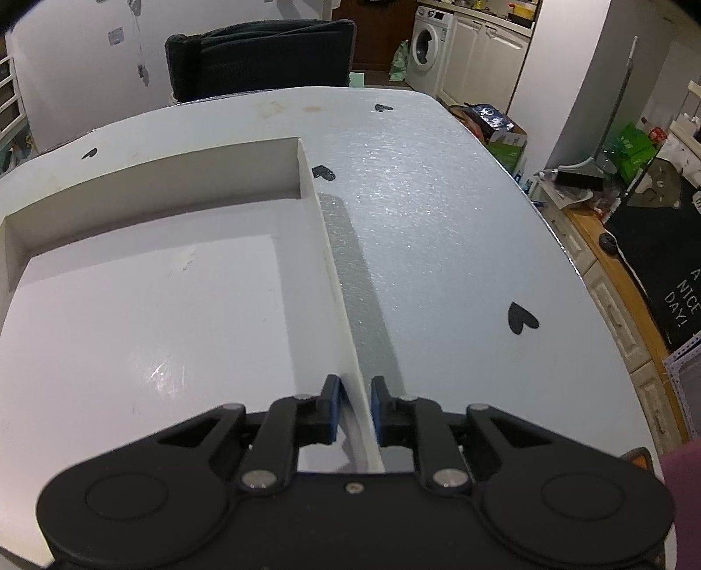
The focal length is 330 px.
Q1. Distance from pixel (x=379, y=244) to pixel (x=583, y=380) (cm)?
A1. 17.8

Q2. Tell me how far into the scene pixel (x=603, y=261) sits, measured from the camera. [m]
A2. 1.026

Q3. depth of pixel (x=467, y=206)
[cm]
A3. 27.0

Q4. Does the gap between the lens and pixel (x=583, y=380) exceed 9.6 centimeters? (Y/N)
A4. Y

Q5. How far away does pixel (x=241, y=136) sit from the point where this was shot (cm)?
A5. 31.3

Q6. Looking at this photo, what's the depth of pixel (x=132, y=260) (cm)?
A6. 20.3

